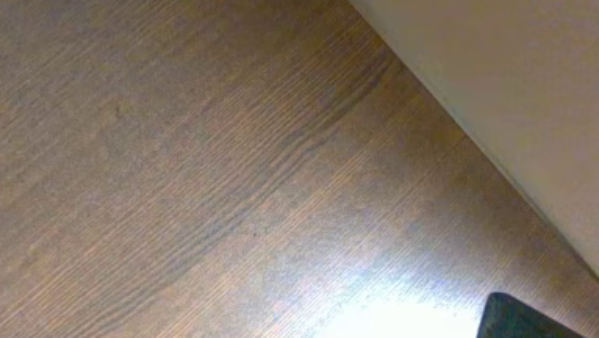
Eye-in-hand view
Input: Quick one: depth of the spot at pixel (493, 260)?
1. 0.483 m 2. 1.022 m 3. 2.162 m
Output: 1
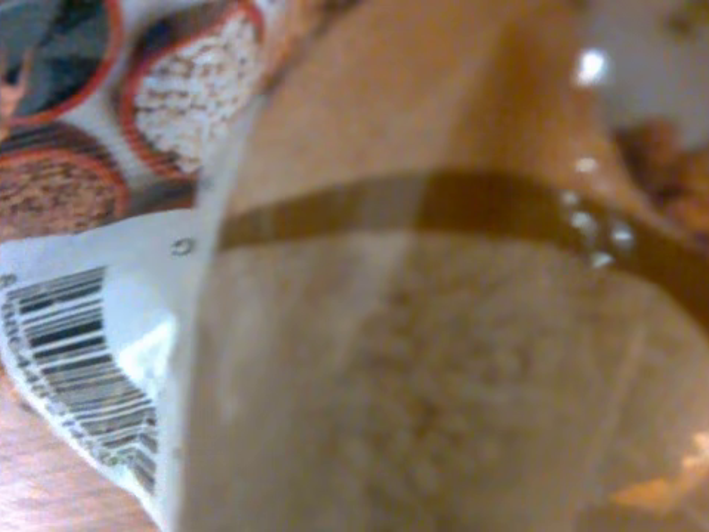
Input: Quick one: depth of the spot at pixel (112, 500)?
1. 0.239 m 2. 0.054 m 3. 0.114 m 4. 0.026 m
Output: 3
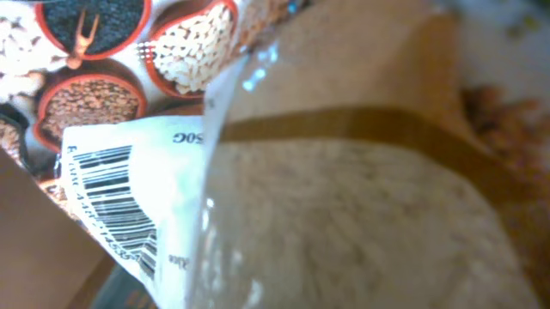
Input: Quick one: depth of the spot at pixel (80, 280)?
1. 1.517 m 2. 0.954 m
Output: 2
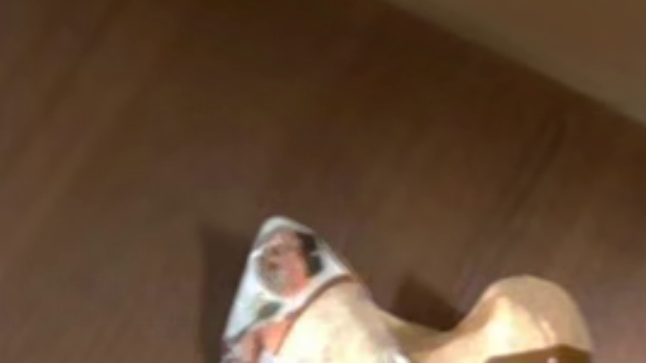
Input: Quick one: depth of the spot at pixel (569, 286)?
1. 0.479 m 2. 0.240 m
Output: 1
